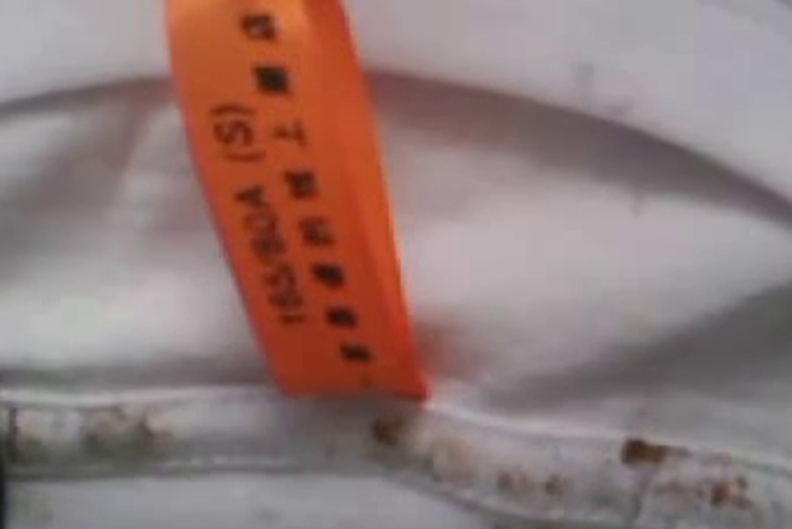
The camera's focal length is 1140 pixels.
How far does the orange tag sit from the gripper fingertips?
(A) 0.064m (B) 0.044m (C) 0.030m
B

